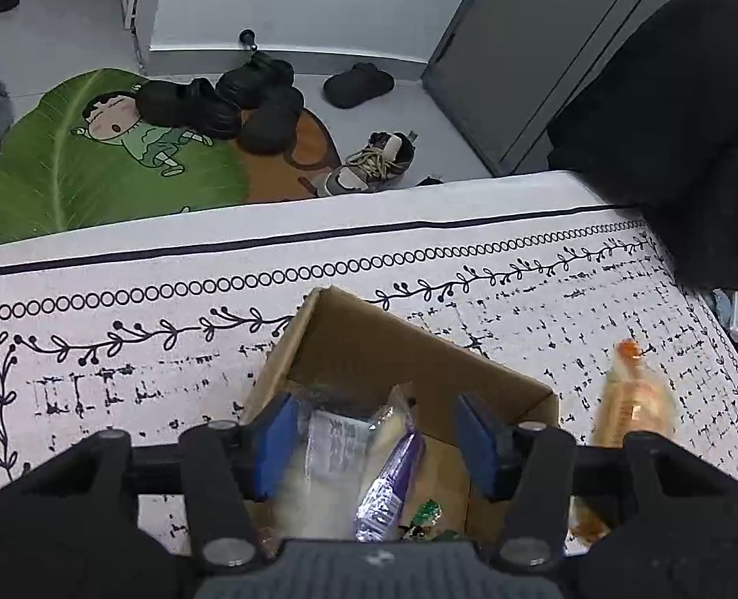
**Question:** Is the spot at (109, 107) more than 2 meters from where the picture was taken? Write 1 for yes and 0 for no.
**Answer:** 0

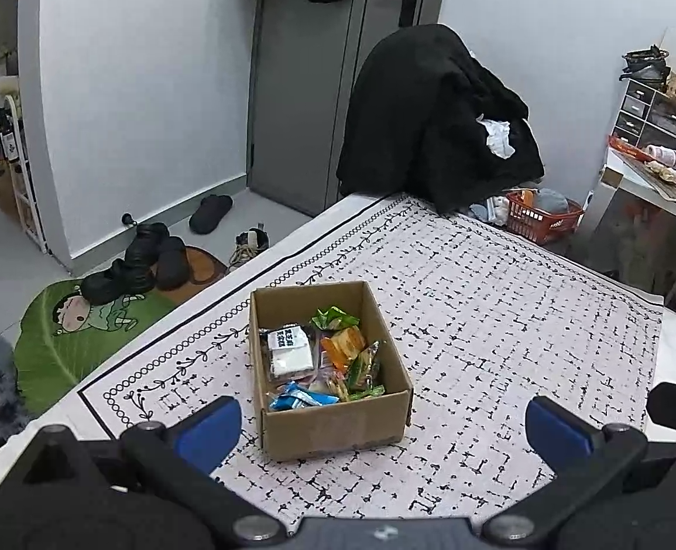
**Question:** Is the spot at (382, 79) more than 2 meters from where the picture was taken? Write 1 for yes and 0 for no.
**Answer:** 0

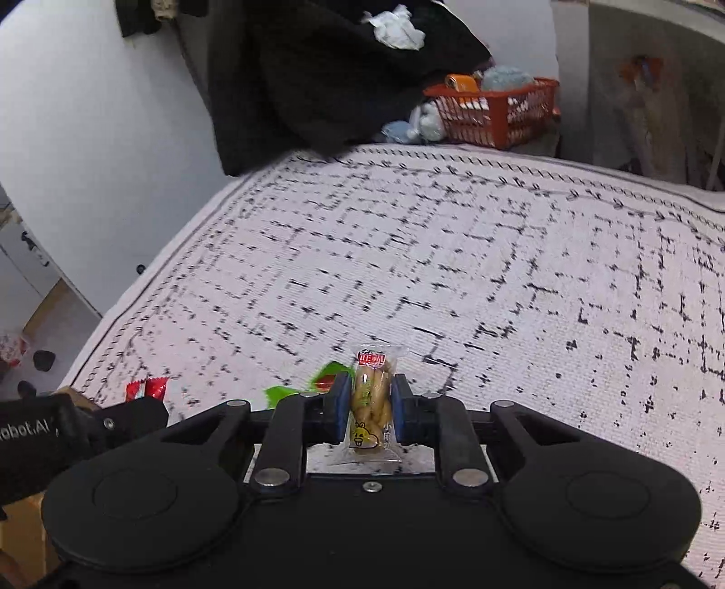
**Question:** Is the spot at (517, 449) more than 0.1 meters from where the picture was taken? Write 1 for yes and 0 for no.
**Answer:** 0

